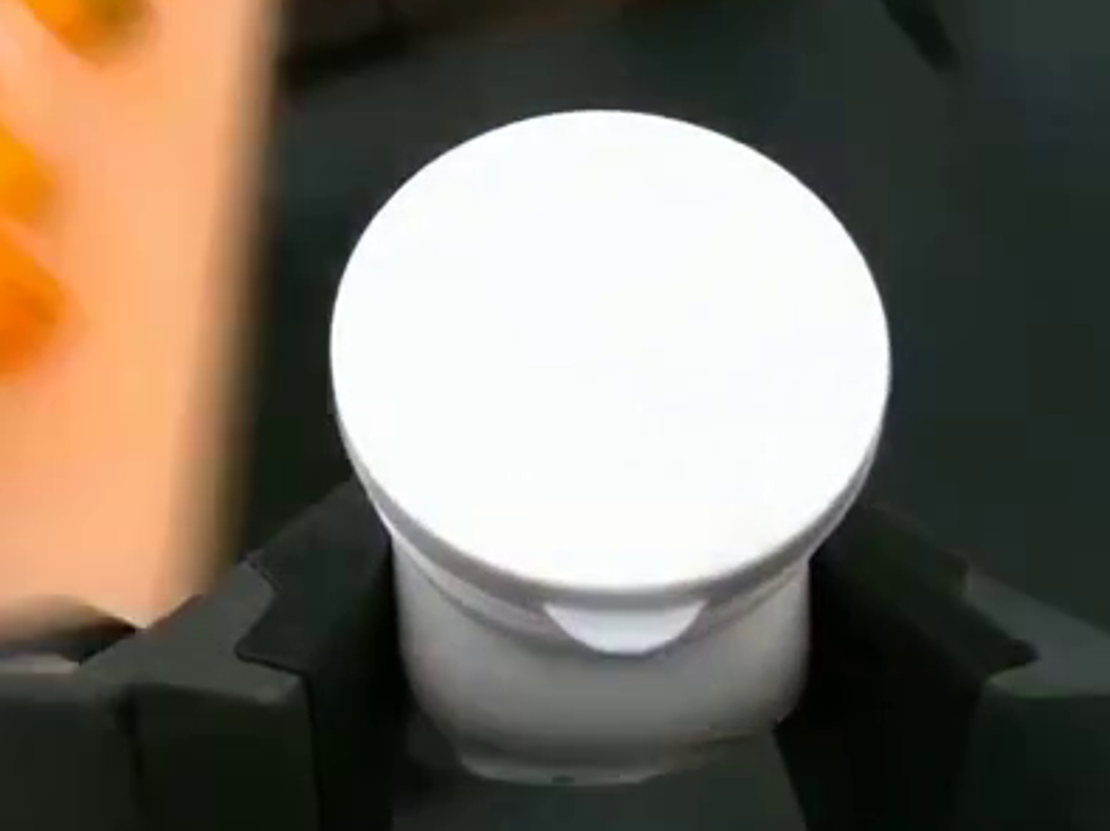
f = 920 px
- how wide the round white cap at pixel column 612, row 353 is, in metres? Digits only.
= 0.04
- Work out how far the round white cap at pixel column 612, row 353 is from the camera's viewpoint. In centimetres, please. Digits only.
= 7
